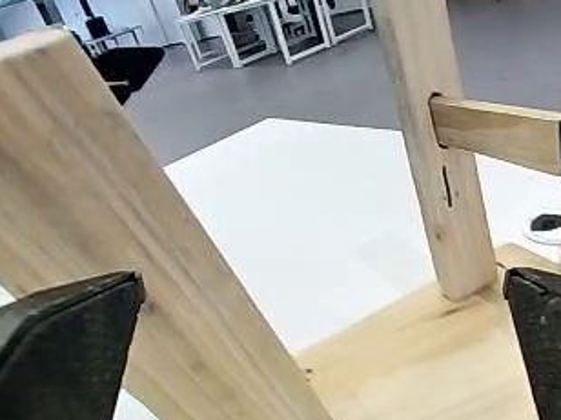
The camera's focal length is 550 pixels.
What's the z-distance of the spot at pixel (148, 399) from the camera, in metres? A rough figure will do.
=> 0.16 metres
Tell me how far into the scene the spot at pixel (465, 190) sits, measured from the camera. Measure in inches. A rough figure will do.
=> 12 inches
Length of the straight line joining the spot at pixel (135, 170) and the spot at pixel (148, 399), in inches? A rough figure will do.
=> 3 inches
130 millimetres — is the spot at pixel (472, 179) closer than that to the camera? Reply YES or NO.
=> NO
